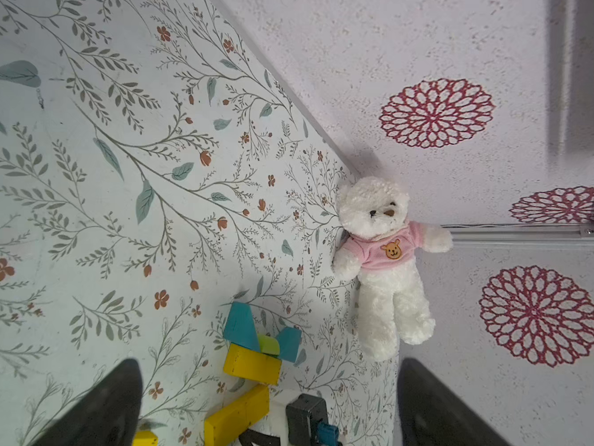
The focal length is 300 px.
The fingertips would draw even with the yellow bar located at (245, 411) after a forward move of 14.6 cm.
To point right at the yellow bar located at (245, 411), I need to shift 3.4 cm left and 27.1 cm down.
